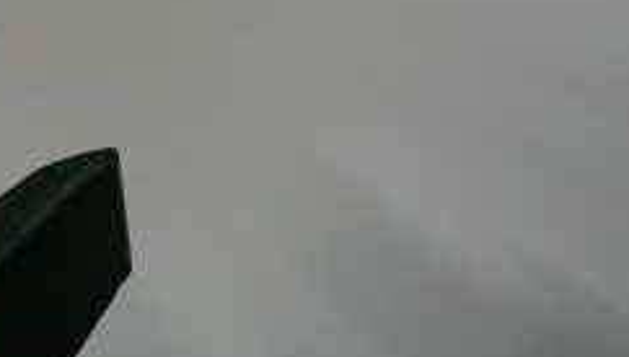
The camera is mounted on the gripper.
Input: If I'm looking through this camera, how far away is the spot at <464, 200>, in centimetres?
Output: 14.5 cm.
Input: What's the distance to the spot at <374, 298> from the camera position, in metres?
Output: 0.137 m.
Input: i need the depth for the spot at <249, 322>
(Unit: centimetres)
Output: 14.2 cm.
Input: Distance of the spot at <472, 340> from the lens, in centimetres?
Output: 12.6 cm.
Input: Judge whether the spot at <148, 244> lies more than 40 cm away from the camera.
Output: Nope.
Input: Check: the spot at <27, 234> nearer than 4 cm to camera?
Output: Nope.
